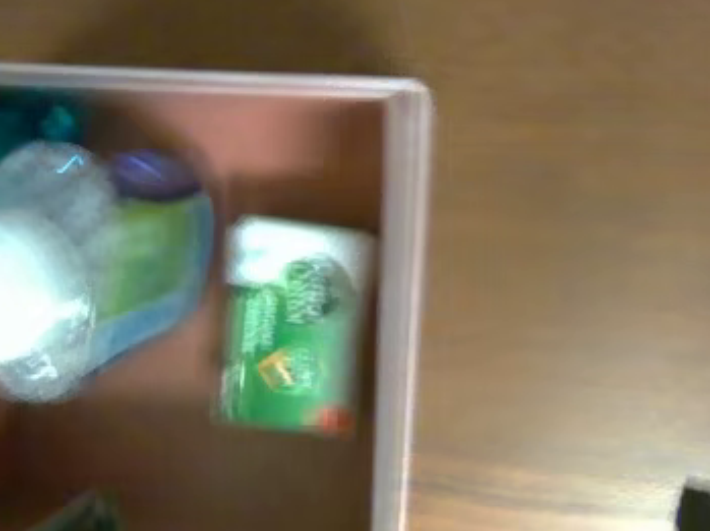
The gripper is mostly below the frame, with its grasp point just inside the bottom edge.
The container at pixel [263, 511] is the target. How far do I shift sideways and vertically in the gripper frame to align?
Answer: left 0.06 m and down 0.15 m
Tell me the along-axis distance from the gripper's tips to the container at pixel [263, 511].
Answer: 0.17 m
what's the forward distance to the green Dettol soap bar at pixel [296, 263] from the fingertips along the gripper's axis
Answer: 0.17 m
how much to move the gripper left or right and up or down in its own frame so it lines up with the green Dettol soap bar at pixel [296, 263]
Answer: left 0.04 m and down 0.03 m
